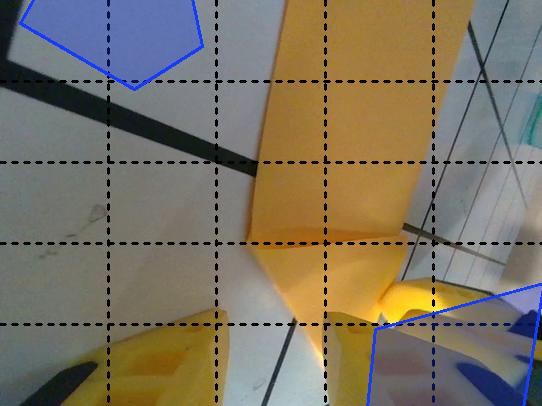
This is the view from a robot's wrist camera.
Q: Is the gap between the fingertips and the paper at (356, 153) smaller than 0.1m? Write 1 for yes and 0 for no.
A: 1
